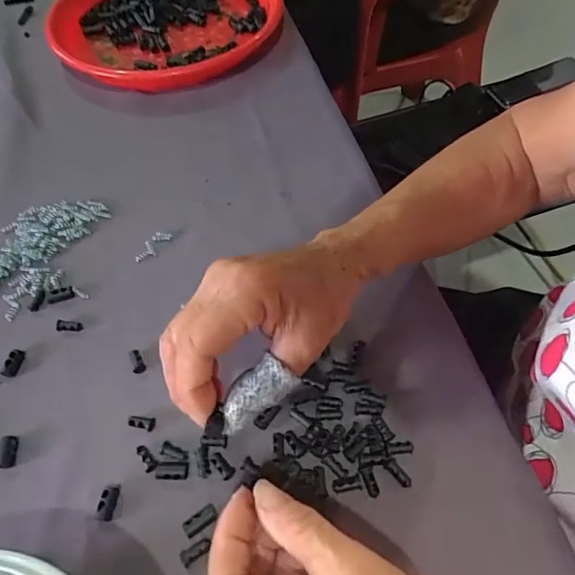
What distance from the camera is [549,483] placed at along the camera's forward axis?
303 mm

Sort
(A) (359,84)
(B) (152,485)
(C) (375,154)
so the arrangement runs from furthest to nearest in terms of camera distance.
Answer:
(A) (359,84)
(C) (375,154)
(B) (152,485)

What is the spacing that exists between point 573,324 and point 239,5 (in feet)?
1.712

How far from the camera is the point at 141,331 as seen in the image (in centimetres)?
35.4

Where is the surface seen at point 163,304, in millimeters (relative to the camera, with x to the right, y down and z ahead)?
(-91, 12, 368)

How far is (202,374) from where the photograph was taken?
238 millimetres

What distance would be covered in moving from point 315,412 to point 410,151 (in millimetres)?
442

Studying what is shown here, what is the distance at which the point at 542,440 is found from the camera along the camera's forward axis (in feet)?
1.031

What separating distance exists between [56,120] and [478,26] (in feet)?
2.320

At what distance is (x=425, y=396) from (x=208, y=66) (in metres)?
0.373

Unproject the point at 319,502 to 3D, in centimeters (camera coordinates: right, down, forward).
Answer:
(1.8, 12.3, 28.6)

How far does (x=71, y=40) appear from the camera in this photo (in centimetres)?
52.7

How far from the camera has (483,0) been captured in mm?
799

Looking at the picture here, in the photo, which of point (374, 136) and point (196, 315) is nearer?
point (196, 315)

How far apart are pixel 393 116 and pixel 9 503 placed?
2.093 ft

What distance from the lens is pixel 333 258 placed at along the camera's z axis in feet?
0.873

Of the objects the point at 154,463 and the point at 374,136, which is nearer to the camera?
the point at 154,463

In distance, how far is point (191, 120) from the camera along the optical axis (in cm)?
47.3

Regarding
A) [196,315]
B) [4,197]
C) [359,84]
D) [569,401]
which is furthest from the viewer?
[359,84]

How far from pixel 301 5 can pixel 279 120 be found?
0.416m

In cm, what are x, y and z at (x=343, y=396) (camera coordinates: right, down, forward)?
(3.6, 7.0, 32.1)

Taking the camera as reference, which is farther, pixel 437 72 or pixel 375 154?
pixel 437 72

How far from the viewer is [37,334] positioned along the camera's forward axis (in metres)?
0.353
